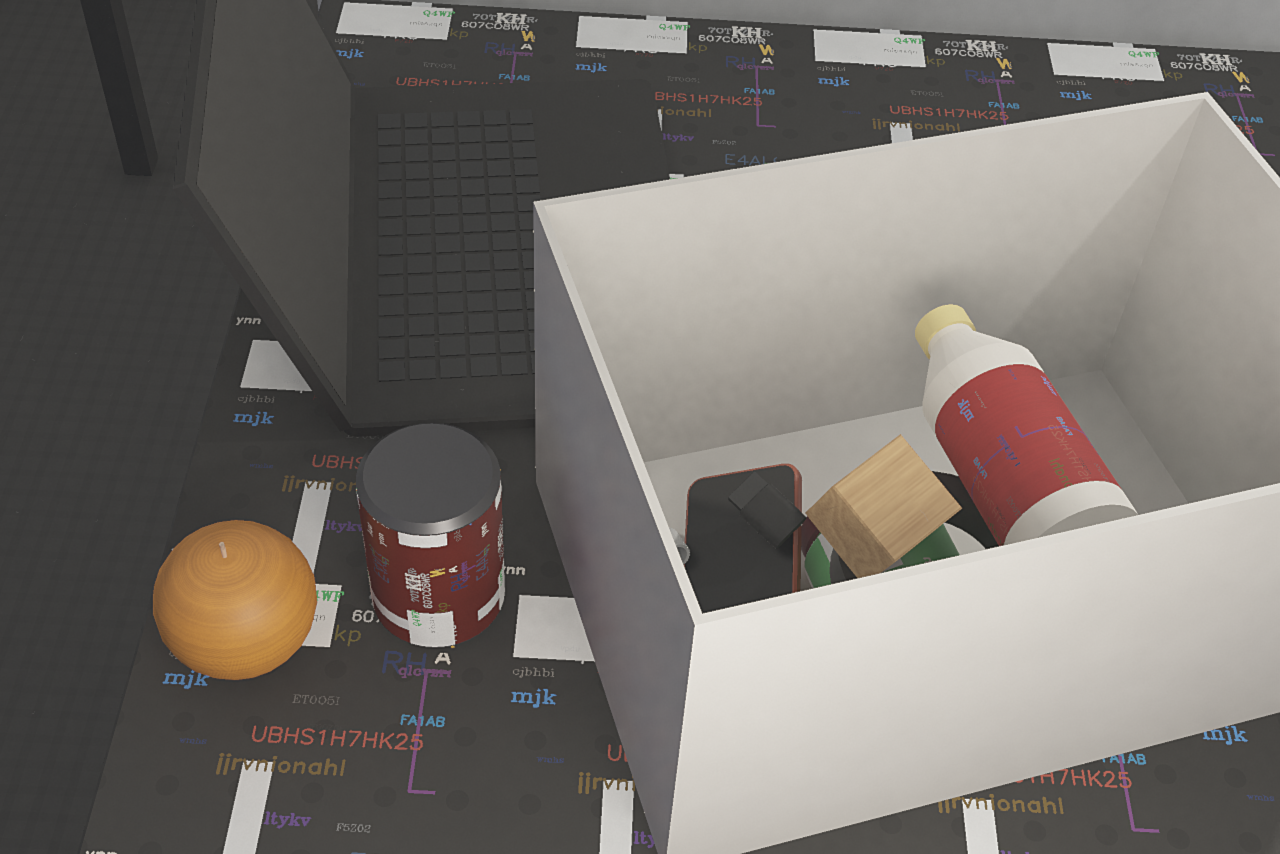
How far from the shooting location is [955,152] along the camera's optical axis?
850 mm

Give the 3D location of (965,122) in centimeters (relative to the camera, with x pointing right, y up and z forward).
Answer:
(24.5, 22.9, 120.6)

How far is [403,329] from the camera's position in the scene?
1.021 metres

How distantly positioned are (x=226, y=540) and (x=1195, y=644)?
48.9cm

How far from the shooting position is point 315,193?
101.9 centimetres

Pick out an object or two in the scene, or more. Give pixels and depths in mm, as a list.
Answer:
- bottle (1011, 434): 780 mm

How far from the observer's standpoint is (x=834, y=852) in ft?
2.661

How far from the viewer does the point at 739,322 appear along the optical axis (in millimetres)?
900

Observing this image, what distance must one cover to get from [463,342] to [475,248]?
0.087 metres

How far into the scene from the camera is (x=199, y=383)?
222.7cm

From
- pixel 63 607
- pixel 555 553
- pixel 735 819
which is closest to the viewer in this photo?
pixel 735 819

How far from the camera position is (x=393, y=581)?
0.837 metres

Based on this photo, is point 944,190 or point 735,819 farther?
point 944,190

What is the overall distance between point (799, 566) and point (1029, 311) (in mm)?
235

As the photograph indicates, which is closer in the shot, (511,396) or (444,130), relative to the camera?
(511,396)

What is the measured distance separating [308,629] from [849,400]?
1.165 feet

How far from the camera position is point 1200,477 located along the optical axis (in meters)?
0.950

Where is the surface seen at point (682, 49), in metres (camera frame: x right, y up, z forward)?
(0.033, 0.294, 1.251)
